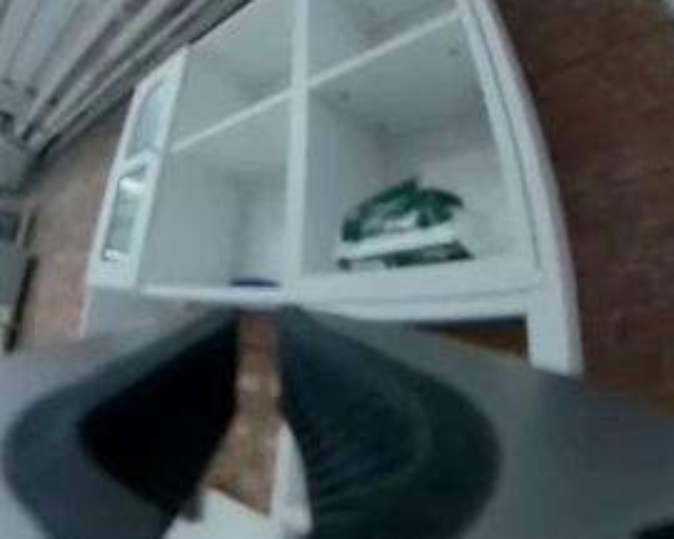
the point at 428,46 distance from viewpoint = 444 millimeters
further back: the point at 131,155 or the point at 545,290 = The point at 131,155
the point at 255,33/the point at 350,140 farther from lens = The point at 255,33
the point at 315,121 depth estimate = 541 millimeters
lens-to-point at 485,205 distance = 609 millimeters
